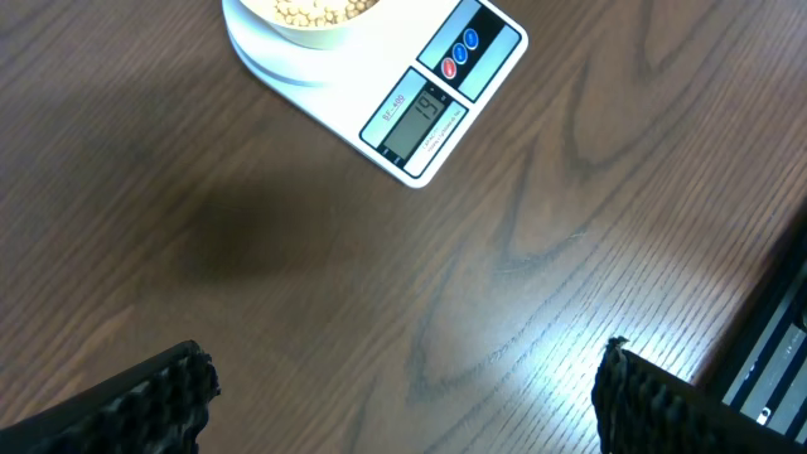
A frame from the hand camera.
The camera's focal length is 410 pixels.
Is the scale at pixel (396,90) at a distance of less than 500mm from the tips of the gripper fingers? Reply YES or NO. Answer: YES
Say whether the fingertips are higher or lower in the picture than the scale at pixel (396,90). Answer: lower
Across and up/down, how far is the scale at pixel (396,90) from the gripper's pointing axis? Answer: 8mm to the left, 29mm up
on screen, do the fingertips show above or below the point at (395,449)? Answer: above
